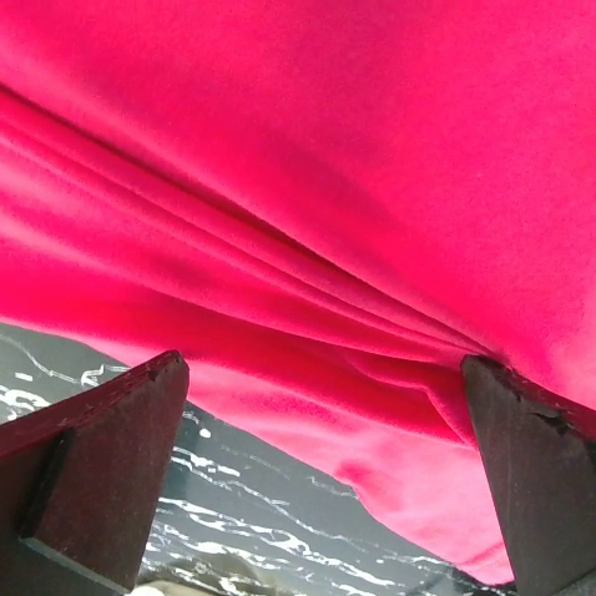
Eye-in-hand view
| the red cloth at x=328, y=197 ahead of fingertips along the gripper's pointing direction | 1.3 centimeters |
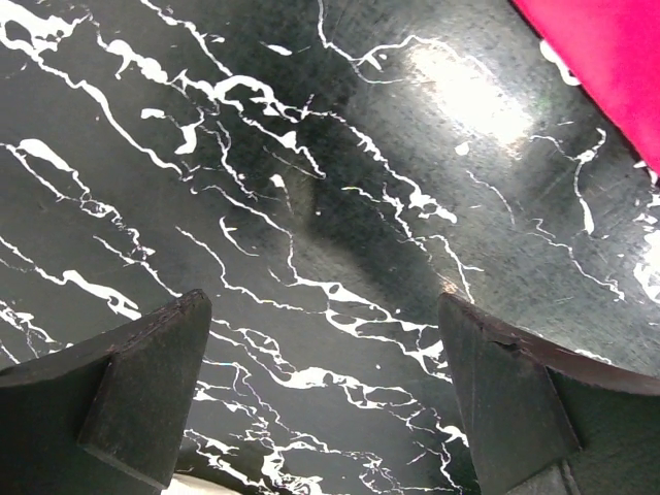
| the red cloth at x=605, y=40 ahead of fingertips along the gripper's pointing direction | 9.3 centimeters |
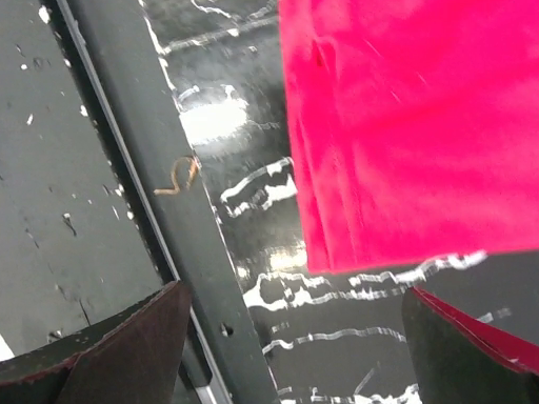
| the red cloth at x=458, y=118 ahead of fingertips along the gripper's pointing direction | 8.4 centimeters |
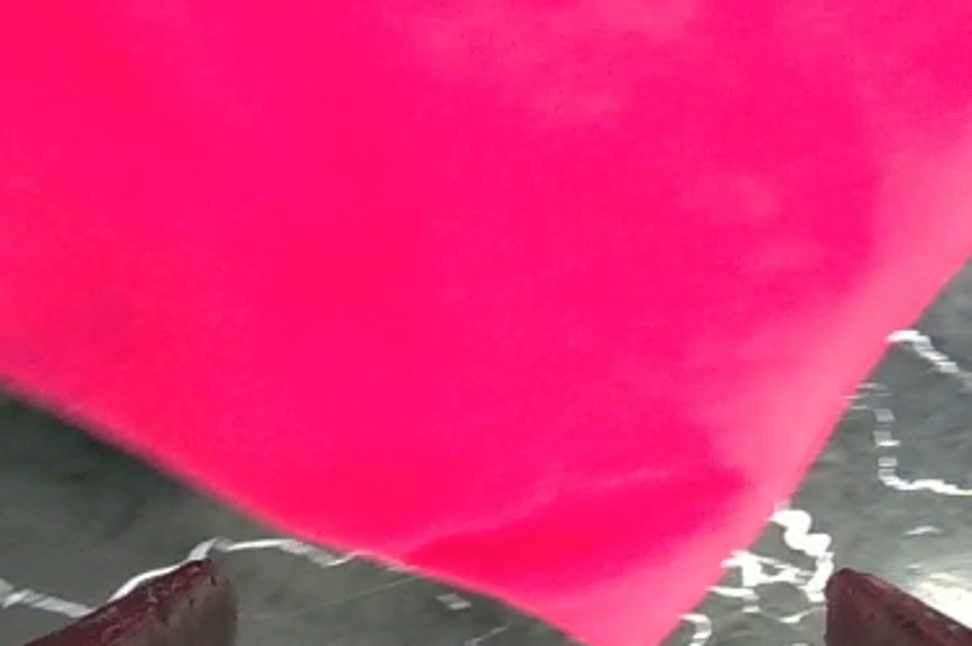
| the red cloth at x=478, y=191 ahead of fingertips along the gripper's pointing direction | 4.8 centimeters |
